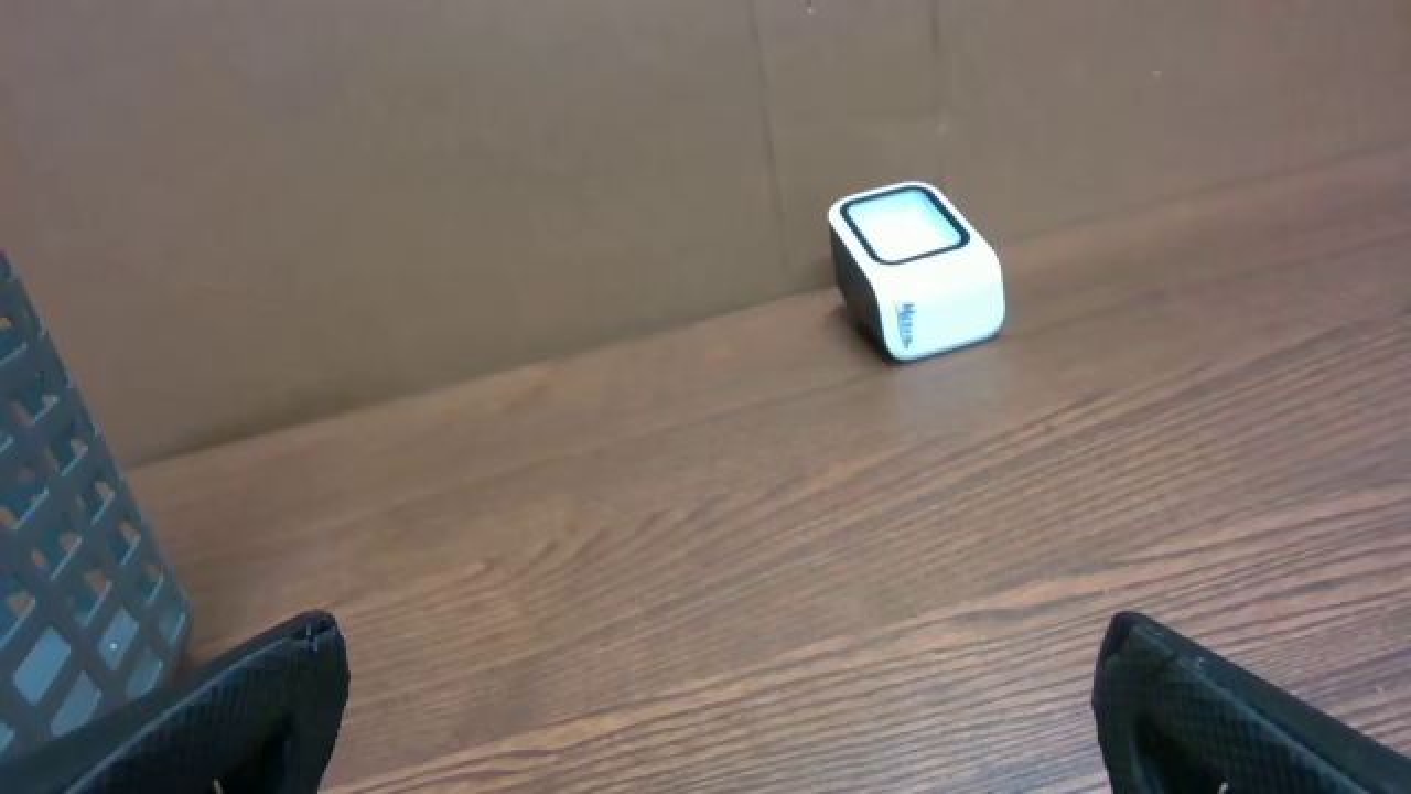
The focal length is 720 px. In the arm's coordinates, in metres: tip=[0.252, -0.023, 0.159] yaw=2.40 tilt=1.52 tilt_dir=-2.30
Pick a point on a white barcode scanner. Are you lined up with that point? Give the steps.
White barcode scanner: at (916, 270)
Spot straight below the gripper: below the picture
Error right in the picture ≈ 0.120 m
Error up in the picture ≈ 0.396 m
Picture right, in the arm's axes = (cos(yaw), sin(yaw)) = (cos(2.40), sin(2.40)) = (-0.737, 0.675)
Picture up, in the arm's axes = (-sin(yaw), cos(yaw)) = (-0.675, -0.737)
Move = error right × picture right + error up × picture up = 0.120 × (-0.737, 0.675) + 0.396 × (-0.675, -0.737) = (-0.356, -0.211) m
New position = tip + move = (0.252, -0.023) + (-0.356, -0.211) = (-0.104, -0.234) m
Distance to move = √((-0.356)² + (-0.211)²) = 0.414 m
Lined up (within 0.02 m)? 0.414 ≥ 0.02, so no
